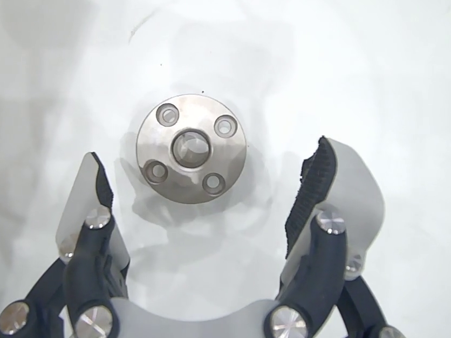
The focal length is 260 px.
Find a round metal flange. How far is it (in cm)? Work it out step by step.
Location: (191, 143)
Endpoints: (136, 149), (245, 149)
Span in the image = 245 - 136 = 109 px
Actual span ~ 5.5 cm
Distance = focal length * actual span / span in the image = 260 * 5.5 / 109 = 13.1 cm
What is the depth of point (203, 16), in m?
0.151
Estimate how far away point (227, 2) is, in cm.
15.0
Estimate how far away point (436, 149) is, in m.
0.149
